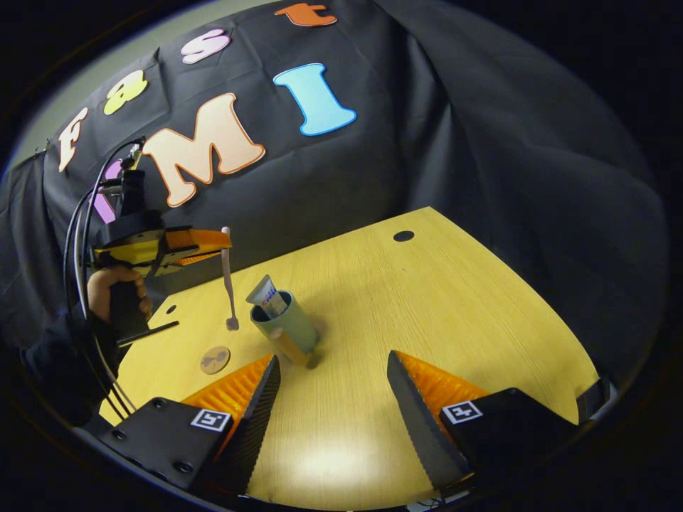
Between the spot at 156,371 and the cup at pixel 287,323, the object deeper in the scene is the spot at 156,371.
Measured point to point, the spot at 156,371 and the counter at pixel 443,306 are 67.9 centimetres apart.
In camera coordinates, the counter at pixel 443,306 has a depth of 32.7 centimetres.
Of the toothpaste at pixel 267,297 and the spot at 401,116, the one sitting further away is the spot at 401,116.
